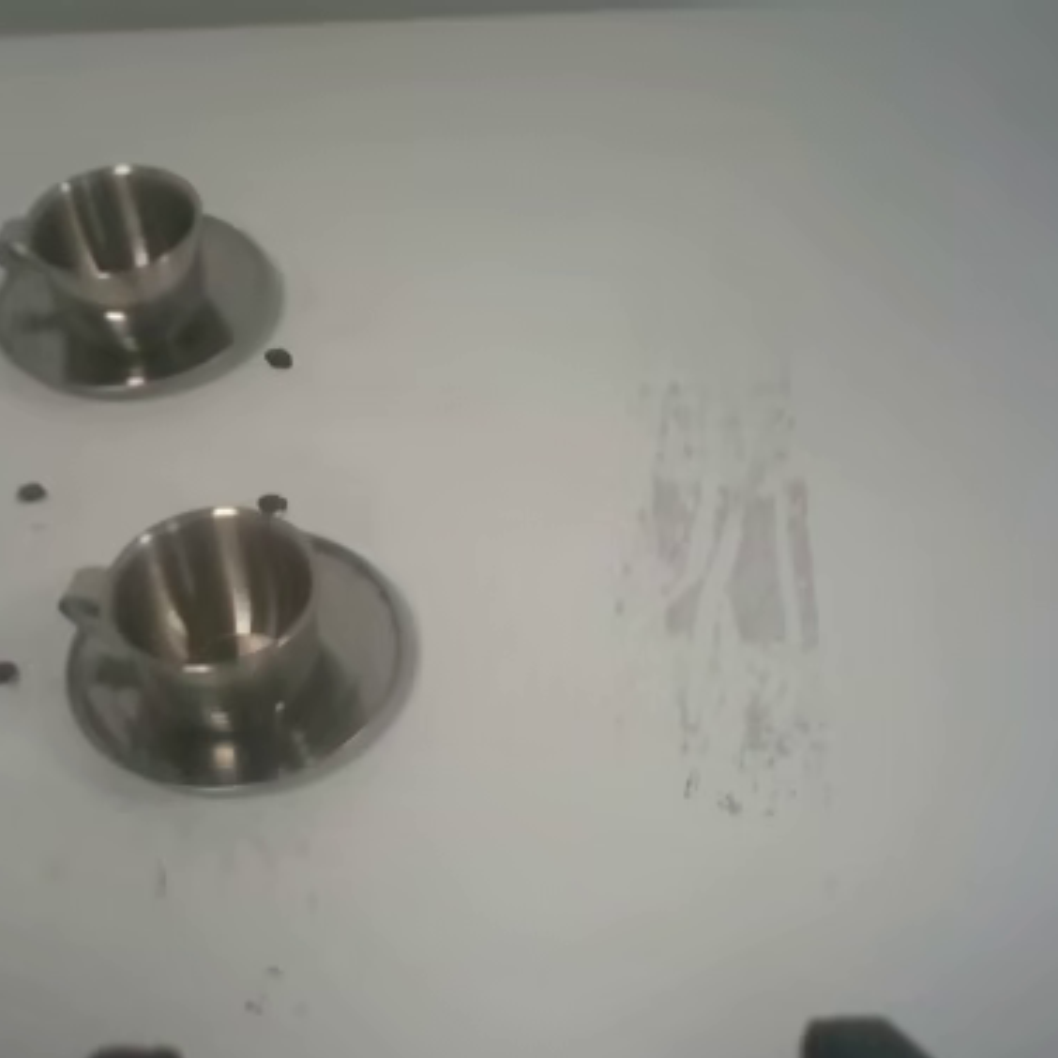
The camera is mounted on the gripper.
Width of the cup located at <204, 603> please.
a. 122 mm
b. 58 mm
Answer:
b
What is the distance between the camera and the cup located at <204, 603>?
a. 957 mm
b. 1968 mm
c. 465 mm
Answer:
c
